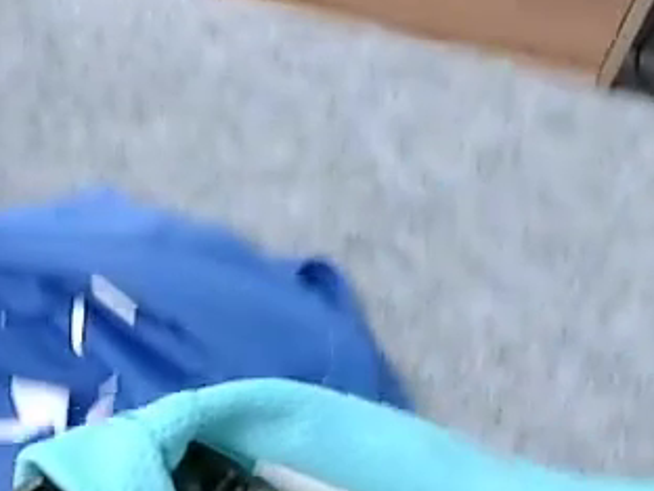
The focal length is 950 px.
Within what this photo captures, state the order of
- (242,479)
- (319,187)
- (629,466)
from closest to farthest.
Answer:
(242,479) → (629,466) → (319,187)

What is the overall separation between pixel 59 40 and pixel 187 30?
4.8 centimetres

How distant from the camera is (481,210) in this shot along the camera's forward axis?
31.8cm

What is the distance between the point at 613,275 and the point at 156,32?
0.183m

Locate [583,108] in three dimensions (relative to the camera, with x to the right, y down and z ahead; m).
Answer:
(0.086, -0.046, 0.346)

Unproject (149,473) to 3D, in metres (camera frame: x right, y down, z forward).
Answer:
(-0.022, 0.028, 0.115)

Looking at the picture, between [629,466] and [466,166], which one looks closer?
[629,466]

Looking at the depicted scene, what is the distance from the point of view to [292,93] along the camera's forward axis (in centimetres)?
34.4

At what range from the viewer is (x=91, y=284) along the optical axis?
0.901 feet

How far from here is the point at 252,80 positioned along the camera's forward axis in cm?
34.6

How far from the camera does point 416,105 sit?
34.3 cm

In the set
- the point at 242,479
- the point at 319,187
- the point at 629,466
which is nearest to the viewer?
the point at 242,479

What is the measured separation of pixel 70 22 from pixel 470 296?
18.5 centimetres

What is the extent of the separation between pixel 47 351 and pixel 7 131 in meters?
0.097

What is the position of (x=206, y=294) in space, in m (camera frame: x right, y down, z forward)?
(-0.035, 0.014, 0.276)

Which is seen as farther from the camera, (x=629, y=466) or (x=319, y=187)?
(x=319, y=187)

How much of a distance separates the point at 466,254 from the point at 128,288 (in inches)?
4.18

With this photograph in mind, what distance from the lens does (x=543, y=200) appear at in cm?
32.2

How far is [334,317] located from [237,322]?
28mm

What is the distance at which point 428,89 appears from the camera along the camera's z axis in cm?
34.8

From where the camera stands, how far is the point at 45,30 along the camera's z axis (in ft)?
1.173

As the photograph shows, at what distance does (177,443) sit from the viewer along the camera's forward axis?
12.3cm

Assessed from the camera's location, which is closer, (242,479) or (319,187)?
(242,479)
